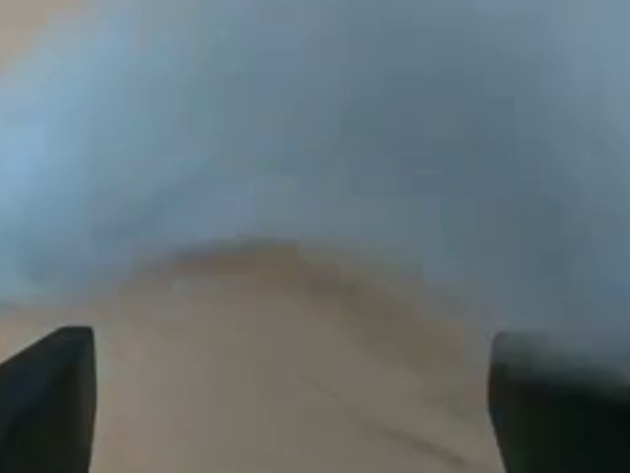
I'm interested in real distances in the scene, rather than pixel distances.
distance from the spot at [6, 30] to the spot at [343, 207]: 0.064 meters.
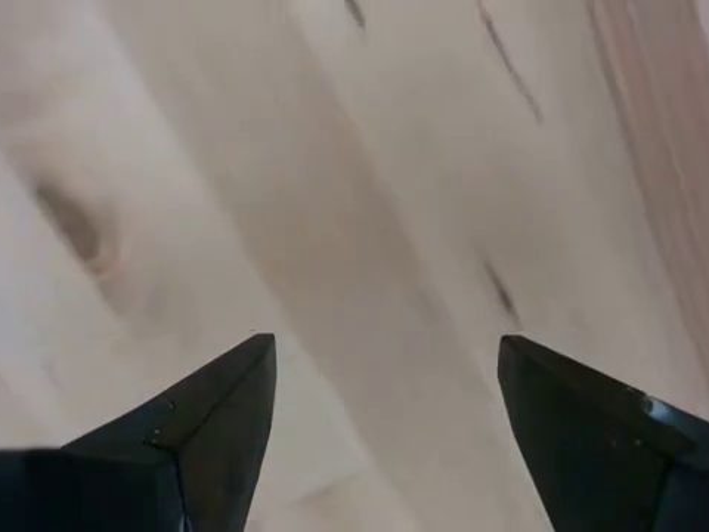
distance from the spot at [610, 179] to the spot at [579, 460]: 0.071 meters.
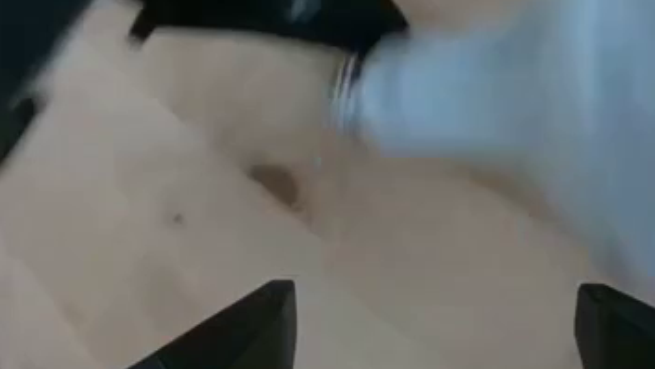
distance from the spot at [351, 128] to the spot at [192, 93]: 0.075 meters.
